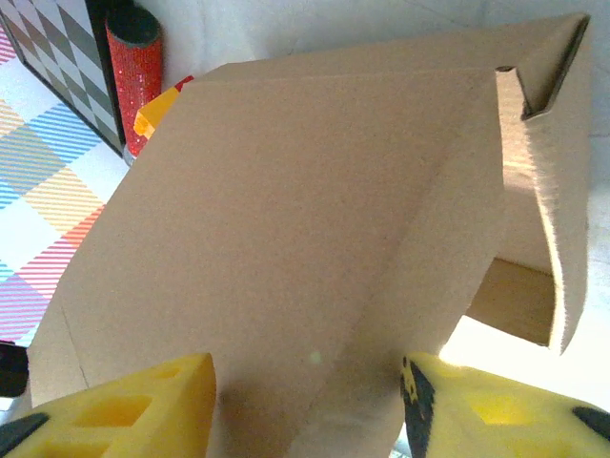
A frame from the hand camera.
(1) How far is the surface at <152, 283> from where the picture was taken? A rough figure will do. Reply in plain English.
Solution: The estimated depth of the surface at <152, 283> from the camera is 14 cm.
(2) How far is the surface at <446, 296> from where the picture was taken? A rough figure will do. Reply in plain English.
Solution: The estimated depth of the surface at <446, 296> from the camera is 11 cm.
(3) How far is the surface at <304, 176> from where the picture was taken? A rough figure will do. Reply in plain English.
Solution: The estimated depth of the surface at <304, 176> from the camera is 12 cm.
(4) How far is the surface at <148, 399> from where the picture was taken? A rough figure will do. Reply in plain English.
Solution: The estimated depth of the surface at <148, 399> from the camera is 7 cm.
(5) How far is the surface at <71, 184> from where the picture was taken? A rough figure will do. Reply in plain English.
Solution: The estimated depth of the surface at <71, 184> from the camera is 65 cm.
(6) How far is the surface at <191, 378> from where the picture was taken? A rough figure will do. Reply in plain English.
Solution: The estimated depth of the surface at <191, 378> from the camera is 8 cm.
